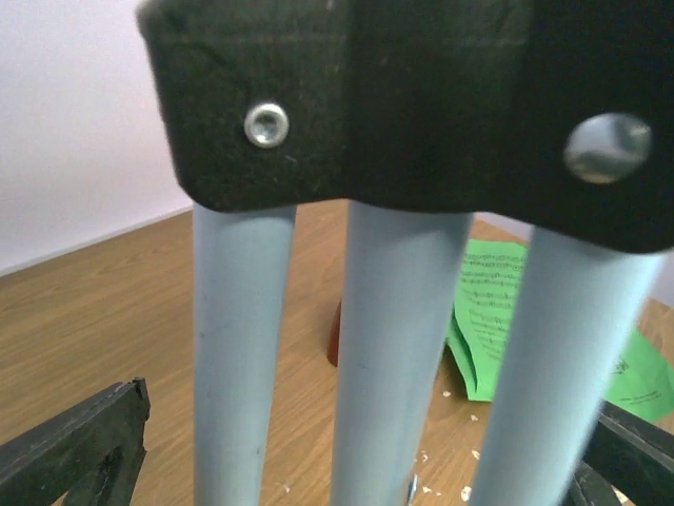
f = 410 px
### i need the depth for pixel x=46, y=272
The camera sees pixel x=46, y=272 at a depth of 46.1 centimeters.

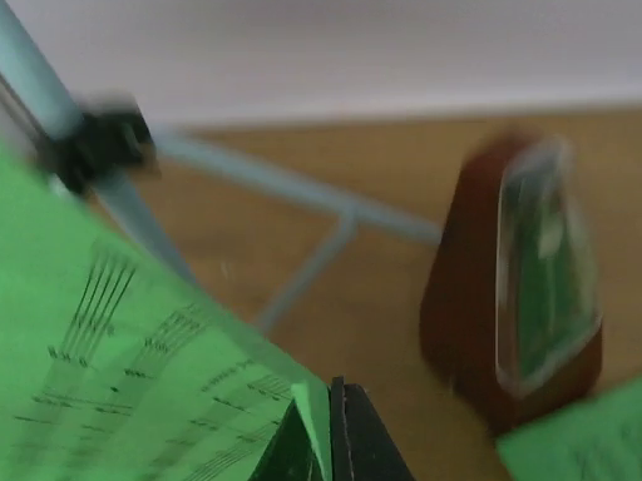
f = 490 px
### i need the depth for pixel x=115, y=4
The camera sees pixel x=115, y=4 at a depth of 64.4 centimeters.

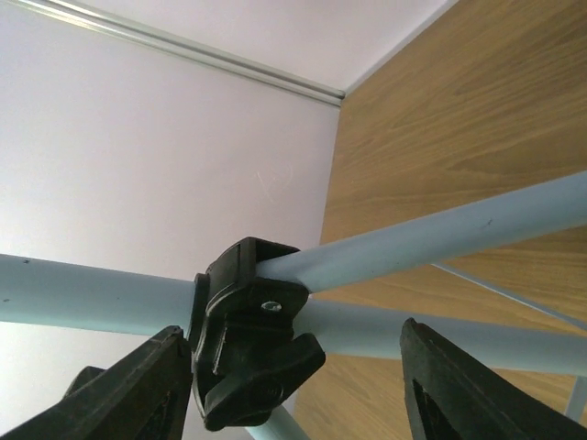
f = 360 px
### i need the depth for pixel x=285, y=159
The camera sees pixel x=285, y=159 at a depth of 74.4 centimeters.

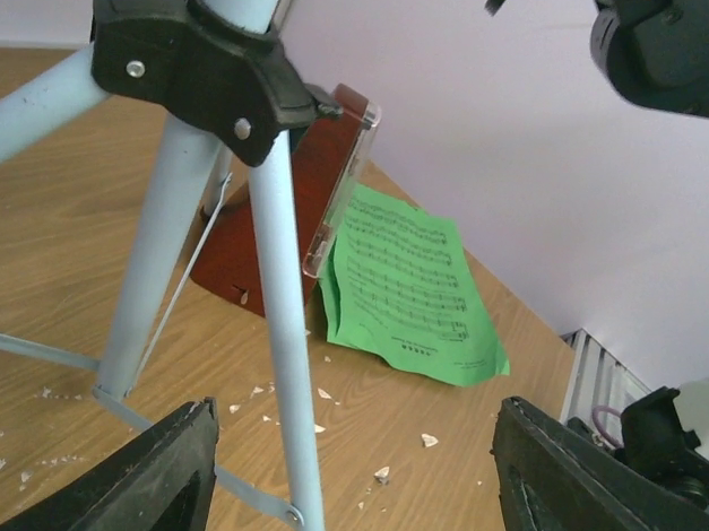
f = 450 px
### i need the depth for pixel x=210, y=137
The camera sees pixel x=210, y=137 at a depth of 14.3 centimeters.

